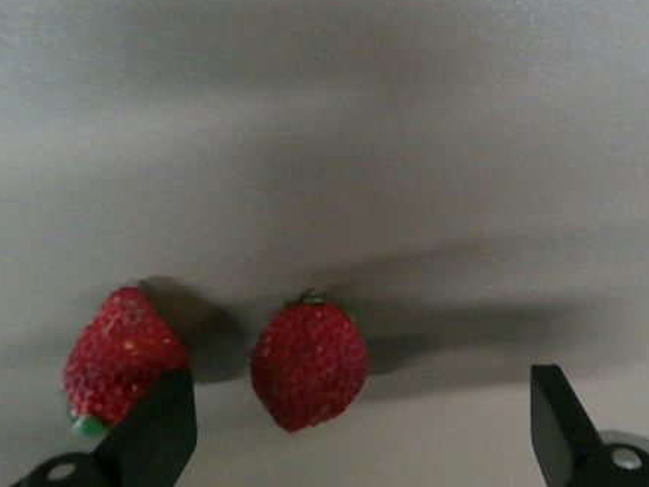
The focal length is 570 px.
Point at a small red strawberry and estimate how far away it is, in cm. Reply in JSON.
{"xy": [311, 355], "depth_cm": 15.4}
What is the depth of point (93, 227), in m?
0.159
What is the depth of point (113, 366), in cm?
14.8
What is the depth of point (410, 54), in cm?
14.3
